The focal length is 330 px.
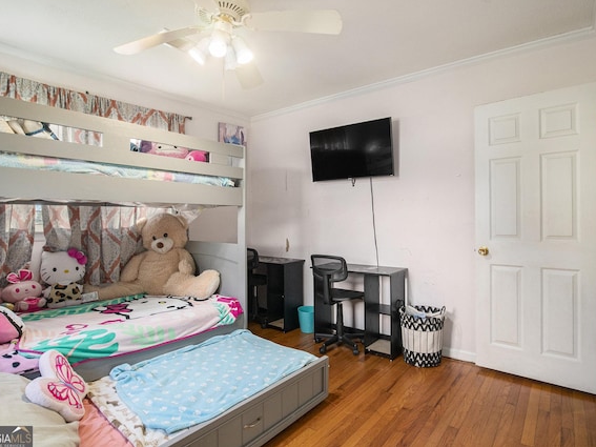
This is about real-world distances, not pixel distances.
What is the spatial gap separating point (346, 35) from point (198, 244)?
222cm

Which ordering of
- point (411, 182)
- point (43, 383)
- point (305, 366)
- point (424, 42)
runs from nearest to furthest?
point (43, 383) → point (305, 366) → point (424, 42) → point (411, 182)

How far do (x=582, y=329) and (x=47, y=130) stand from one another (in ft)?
11.6

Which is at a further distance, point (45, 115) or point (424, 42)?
point (424, 42)

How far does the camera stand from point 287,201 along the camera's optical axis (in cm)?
400

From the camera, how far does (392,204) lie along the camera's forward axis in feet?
10.4

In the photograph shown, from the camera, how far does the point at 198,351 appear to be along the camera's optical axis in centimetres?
226

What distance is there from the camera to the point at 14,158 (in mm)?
1714

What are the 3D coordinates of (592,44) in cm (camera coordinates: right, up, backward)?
(205, 124, -229)

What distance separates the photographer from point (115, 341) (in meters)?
2.03

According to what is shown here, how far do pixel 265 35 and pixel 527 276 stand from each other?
2544 mm

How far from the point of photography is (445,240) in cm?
288

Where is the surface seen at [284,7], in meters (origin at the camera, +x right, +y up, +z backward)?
(-0.08, 1.32, -2.04)

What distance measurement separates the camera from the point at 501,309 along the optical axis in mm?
2507

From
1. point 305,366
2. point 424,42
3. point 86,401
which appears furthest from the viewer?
point 424,42

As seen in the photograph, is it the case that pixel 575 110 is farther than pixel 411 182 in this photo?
No

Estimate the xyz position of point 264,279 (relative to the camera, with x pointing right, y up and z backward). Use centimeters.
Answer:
(-37, -62, -370)

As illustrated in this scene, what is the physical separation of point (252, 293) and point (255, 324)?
0.34 meters

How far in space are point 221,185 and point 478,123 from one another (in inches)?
82.0

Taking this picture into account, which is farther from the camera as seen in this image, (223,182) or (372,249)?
(372,249)

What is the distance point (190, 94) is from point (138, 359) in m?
2.58

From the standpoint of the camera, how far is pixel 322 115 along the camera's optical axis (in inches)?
145

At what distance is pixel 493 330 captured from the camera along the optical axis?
2.54 metres
